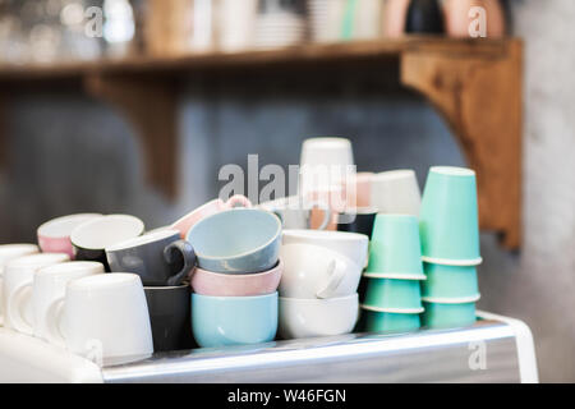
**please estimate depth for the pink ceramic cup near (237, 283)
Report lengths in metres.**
roughly 1.25 m

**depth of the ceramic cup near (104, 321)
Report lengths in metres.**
roughly 1.20 m

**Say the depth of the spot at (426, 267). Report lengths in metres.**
roughly 1.37 m

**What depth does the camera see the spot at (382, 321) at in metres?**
roughly 1.34 m

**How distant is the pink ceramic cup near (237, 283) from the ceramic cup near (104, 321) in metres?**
roughly 0.14 m

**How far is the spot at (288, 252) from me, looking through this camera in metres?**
roughly 1.31 m

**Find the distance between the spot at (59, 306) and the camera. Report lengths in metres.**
roughly 1.24 m

